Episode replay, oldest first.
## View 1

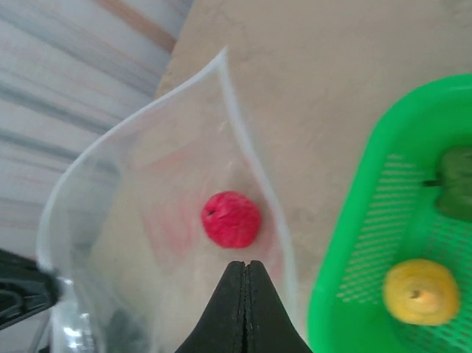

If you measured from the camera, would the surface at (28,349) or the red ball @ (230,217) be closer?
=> The red ball @ (230,217)
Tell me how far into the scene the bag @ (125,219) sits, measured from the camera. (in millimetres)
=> Approximately 616 millimeters
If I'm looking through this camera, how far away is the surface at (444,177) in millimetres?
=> Approximately 272 millimeters
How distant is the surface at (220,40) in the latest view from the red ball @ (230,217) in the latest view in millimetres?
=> Approximately 338 millimeters
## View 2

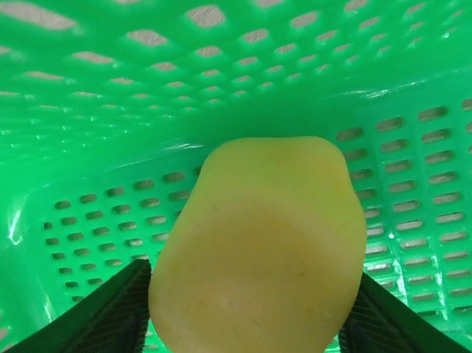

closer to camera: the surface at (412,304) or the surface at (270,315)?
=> The surface at (270,315)
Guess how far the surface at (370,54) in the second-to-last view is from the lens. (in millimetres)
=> Approximately 399 millimeters
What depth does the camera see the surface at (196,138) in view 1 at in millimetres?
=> Approximately 552 millimeters
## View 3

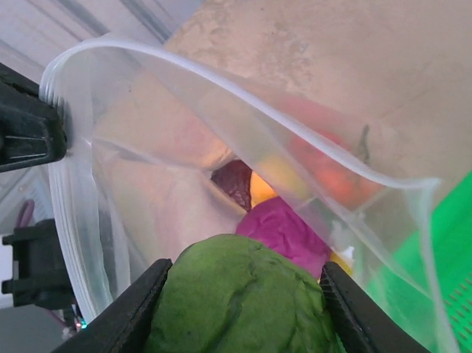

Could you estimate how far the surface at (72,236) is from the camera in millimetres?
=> Approximately 105 millimeters
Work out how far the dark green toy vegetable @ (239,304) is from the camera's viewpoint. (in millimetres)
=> Approximately 77 millimeters
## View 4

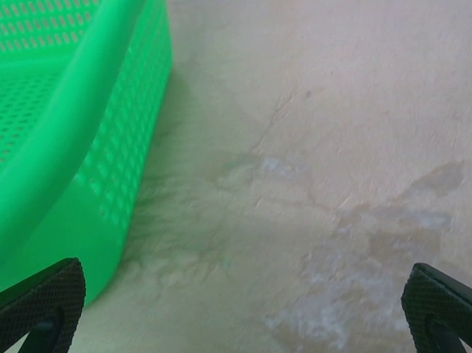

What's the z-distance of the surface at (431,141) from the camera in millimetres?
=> Approximately 168 millimeters
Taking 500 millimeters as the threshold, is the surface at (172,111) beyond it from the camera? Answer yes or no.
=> No
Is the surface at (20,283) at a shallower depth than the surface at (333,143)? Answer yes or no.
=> Yes
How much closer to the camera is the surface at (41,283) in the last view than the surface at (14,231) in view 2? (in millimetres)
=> 52 millimeters
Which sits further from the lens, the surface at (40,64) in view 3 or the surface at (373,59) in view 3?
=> The surface at (40,64) in view 3
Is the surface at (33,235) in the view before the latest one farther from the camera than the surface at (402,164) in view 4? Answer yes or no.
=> Yes
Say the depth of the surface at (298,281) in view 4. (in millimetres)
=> Approximately 142 millimeters
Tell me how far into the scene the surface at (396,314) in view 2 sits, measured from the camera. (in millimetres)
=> Approximately 71 millimeters
